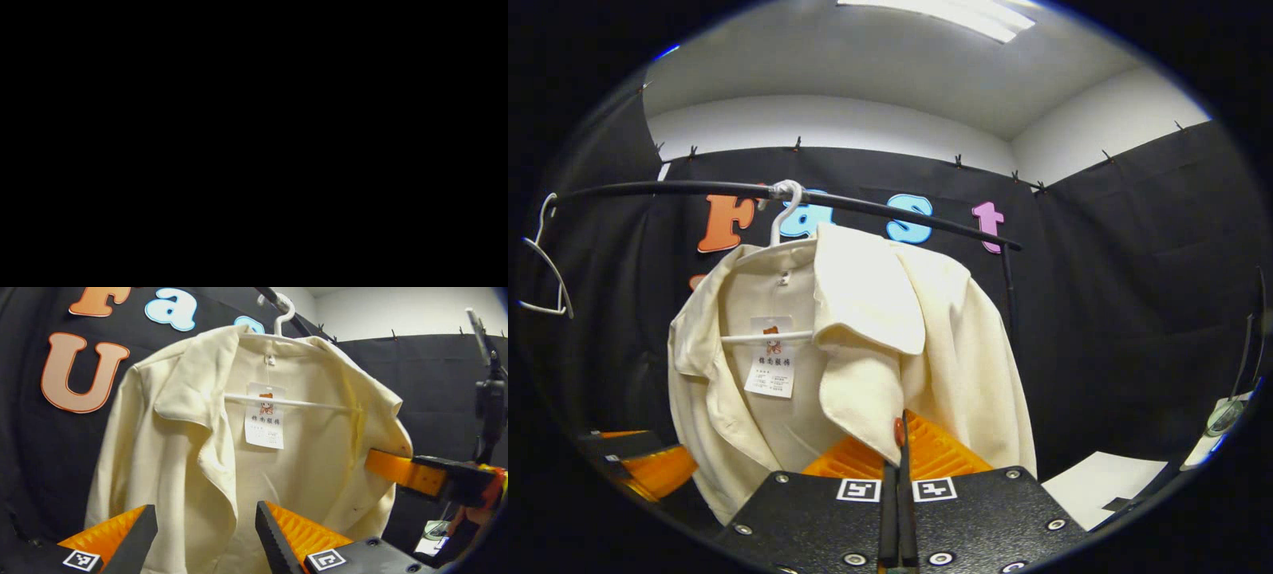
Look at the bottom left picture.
point (89, 532) or the cream jacket near (179, 447) in front: point (89, 532)
point (328, 504) distance from lens (cm): 26
depth diff point (136, 315) - point (257, 366) (cm): 36
